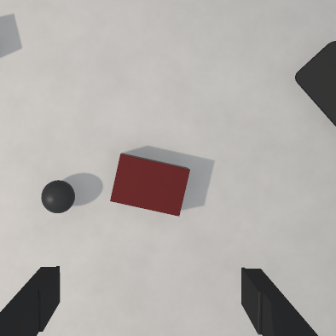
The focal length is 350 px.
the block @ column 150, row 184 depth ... 0.44 m.
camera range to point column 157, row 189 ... 0.44 m.
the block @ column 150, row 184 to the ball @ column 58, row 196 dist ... 0.12 m.
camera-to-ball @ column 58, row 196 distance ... 0.42 m.
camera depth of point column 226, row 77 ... 0.47 m.
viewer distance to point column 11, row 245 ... 0.47 m.
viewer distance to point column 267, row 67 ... 0.47 m.
